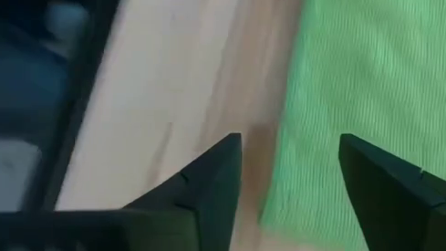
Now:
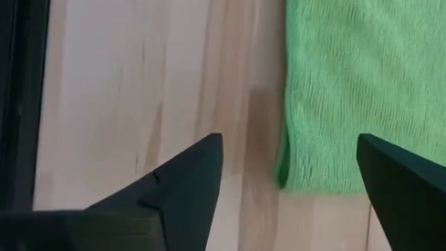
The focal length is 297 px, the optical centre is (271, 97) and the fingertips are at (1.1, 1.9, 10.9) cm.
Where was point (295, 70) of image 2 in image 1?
[291, 108]
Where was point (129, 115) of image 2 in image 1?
[145, 135]
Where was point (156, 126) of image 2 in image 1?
[163, 148]
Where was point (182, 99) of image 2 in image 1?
[188, 127]
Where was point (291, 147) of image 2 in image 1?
[276, 183]
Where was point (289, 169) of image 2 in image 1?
[272, 205]
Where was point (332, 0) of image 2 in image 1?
[341, 49]
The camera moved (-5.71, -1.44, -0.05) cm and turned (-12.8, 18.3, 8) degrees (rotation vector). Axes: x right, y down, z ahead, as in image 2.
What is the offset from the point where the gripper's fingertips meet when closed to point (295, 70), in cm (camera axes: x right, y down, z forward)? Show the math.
Same point in image 1: (291, 108)
Lens distortion: small
With the camera's turn undone = (291, 108) rotated by (12.8, -18.3, -8) degrees = (190, 44)
Parallax in x = 190 − 295 = -105 px
Pixels from centre = 190 − 271 = -81 px
Depth = (focal length × move right − pixels from centre × move ahead) ÷ parallax = (297 × (-5.71) − (-81) × (-0.05)) ÷ (-105) = (-1695.87 − 4.05) ÷ (-105) = -1699.92 ÷ (-105) = 16.2 cm
Right of the camera = (x − centre x) × depth ÷ focal length = (295 − 271) × 16.2 ÷ 297 = 1.3 cm
Down from the camera = (y − centre y) × depth ÷ focal length = (70 − 97) × 16.2 ÷ 297 = -1.5 cm
From the fingertips = (right, down, depth) − fingertips = (1.3, -1.5, 16.2) − (1.1, 1.9, 10.9) = (0.2, -3.4, 5.3) cm
Would closing now pinch that exact spot? no
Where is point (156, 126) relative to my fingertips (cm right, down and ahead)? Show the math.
Same point in image 1: (163, 148)
Lens distortion: small
With the camera's turn undone = (163, 148) rotated by (12.8, -18.3, -8) degrees = (46, 108)
Parallax in x = 46 − 156 = -110 px
Pixels from centre = 46 − 271 = -225 px
Depth = (focal length × move right − pixels from centre × move ahead) ÷ parallax = (297 × (-5.71) − (-225) × (-0.05)) ÷ (-110) = (-1695.87 − 11.25) ÷ (-110) = -1707.12 ÷ (-110) = 15.5 cm
Right of the camera = (x − centre x) × depth ÷ focal length = (156 − 271) × 15.5 ÷ 297 = -6.0 cm
Down from the camera = (y − centre y) × depth ÷ focal length = (126 − 97) × 15.5 ÷ 297 = 1.5 cm
From the fingertips = (right, down, depth) − fingertips = (-6.0, 1.5, 15.5) − (1.1, 1.9, 10.9) = (-7.1, -0.4, 4.6) cm
Would closing now pinch that exact spot? no
